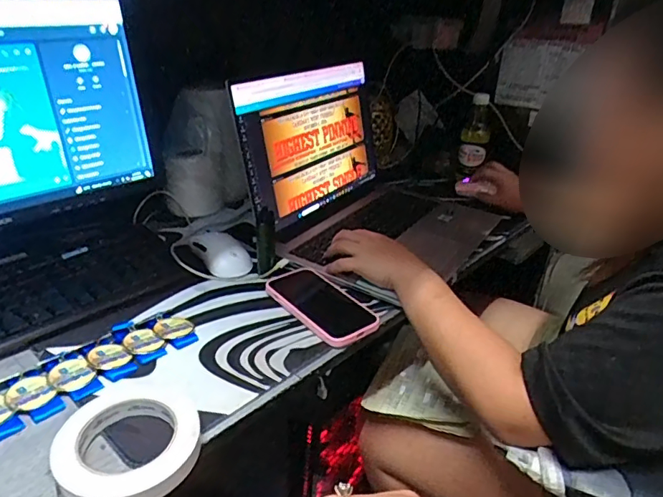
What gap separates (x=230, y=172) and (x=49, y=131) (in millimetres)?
282

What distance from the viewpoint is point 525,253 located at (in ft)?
3.06

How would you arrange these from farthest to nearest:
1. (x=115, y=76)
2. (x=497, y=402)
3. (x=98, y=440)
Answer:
(x=115, y=76)
(x=497, y=402)
(x=98, y=440)

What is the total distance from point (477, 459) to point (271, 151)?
0.51 metres

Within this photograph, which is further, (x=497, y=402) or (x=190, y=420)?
(x=497, y=402)

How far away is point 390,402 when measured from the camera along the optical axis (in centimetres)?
66.9

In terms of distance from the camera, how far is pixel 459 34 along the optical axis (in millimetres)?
1055

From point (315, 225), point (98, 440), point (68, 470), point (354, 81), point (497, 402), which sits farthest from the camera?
point (354, 81)

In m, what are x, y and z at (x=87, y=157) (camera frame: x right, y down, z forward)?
(-0.326, -0.121, 0.672)

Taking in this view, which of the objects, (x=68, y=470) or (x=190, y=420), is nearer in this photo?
(x=68, y=470)

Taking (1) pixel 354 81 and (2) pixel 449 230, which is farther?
(1) pixel 354 81

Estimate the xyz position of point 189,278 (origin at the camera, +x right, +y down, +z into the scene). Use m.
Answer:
(-0.183, 0.039, 0.648)

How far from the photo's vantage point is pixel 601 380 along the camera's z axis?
1.480ft

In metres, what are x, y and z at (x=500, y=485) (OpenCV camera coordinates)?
(0.209, 0.293, 0.622)

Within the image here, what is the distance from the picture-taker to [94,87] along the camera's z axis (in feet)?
2.18

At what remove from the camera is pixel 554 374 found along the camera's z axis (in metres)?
0.47

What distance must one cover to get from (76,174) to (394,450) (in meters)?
0.56

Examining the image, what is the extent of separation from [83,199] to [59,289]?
0.13 metres

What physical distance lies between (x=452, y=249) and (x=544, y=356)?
13.59 inches

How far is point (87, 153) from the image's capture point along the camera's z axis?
67.1cm

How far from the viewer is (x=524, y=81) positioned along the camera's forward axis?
1.04 meters

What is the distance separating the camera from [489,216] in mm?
898

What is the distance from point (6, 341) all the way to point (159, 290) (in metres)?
0.17
